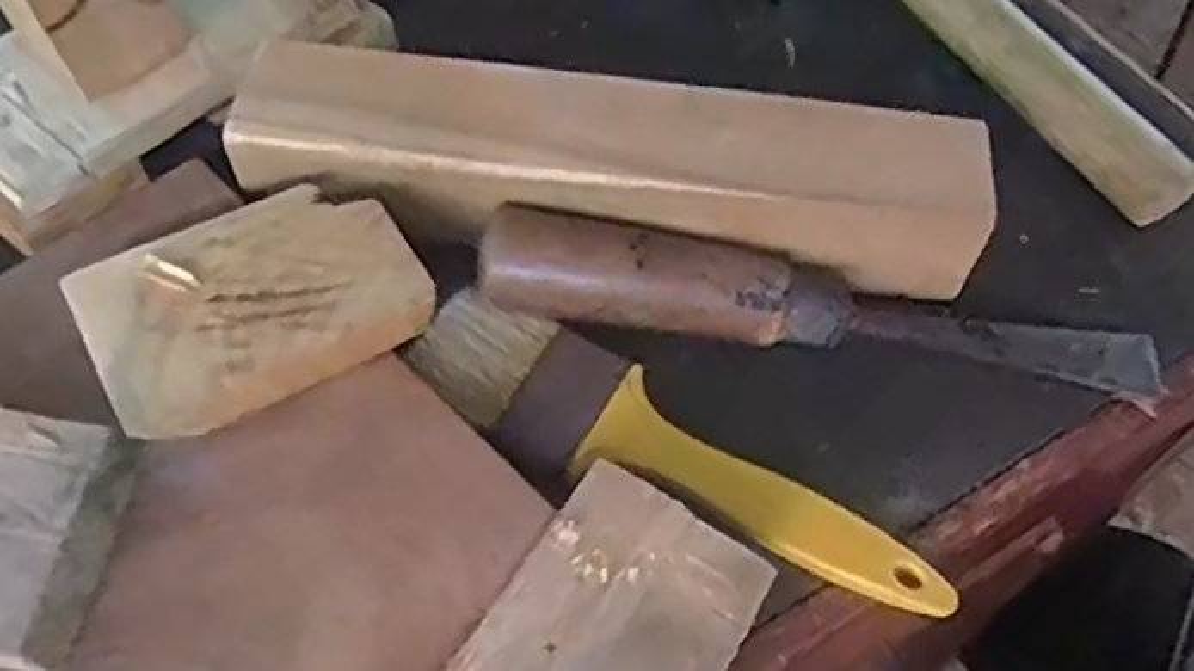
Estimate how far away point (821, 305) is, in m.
0.32
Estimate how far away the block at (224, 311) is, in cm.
31.5
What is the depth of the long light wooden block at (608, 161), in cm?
34.3
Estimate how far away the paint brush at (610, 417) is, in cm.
31.8
